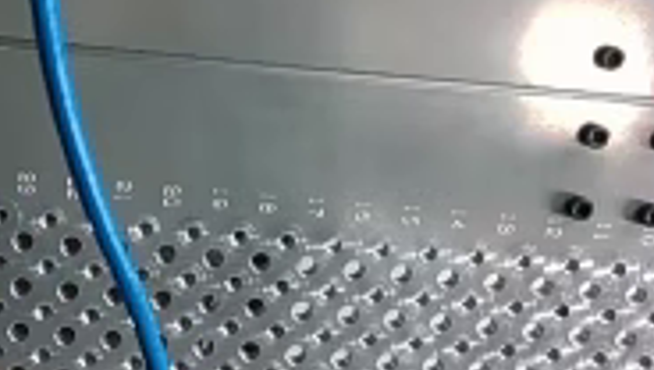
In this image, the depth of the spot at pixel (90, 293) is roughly 44 centimeters.
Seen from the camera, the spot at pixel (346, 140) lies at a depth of 44 centimeters.
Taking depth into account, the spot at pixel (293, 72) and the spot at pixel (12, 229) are 13 centimeters apart.
